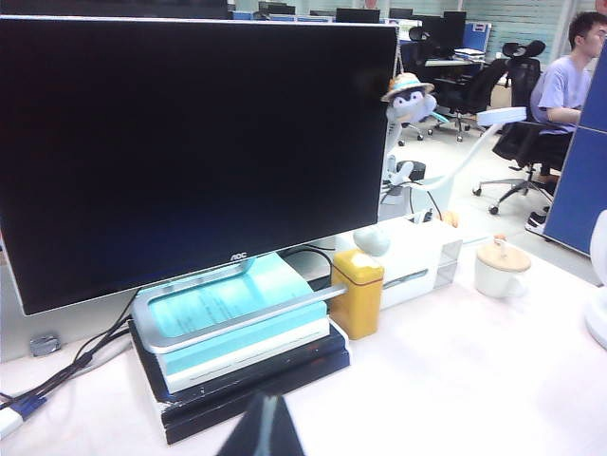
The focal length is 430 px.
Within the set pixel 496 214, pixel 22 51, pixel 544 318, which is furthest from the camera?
pixel 496 214

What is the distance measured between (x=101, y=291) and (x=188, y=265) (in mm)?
110

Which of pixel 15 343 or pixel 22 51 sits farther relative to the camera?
pixel 15 343

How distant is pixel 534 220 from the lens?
302.5 centimetres

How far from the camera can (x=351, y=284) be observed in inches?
28.25

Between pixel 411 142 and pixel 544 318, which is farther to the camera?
pixel 411 142

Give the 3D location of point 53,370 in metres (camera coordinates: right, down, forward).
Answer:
(-0.400, 0.220, 0.671)

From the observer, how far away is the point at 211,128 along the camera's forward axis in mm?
531

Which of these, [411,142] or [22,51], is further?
[411,142]

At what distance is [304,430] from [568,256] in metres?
2.61

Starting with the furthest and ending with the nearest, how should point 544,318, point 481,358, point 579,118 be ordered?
point 579,118
point 544,318
point 481,358

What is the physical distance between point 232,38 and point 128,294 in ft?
1.57

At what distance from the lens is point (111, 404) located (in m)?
0.62

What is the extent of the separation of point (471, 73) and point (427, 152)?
1.04m

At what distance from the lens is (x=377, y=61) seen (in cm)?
61.5

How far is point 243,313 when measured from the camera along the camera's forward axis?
2.137 ft

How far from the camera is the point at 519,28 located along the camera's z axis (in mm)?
5088

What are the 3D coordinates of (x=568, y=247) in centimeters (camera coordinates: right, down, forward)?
(160.8, 11.5, 271.1)

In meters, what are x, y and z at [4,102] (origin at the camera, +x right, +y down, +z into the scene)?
(-0.295, -0.122, 0.414)

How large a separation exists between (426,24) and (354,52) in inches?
190.40

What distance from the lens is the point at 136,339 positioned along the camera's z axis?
2.174ft

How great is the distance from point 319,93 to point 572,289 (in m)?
0.72

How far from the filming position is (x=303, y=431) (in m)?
0.59
